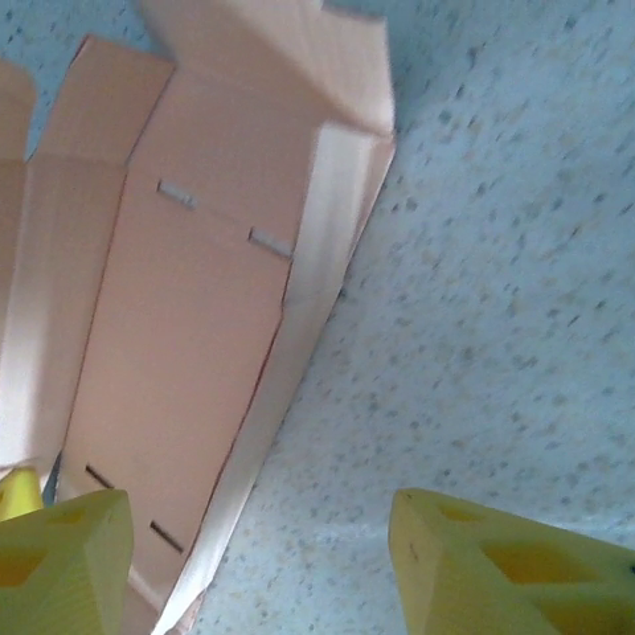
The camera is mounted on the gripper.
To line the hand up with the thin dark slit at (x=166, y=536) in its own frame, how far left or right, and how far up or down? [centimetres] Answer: Left: 4.2 cm; down: 12.2 cm
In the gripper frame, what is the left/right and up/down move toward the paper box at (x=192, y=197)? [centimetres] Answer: Left: 2.4 cm; up: 2.9 cm
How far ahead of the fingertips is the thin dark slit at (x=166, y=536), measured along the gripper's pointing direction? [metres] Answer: 0.102 m
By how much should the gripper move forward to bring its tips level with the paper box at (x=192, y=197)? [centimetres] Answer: 12.4 cm
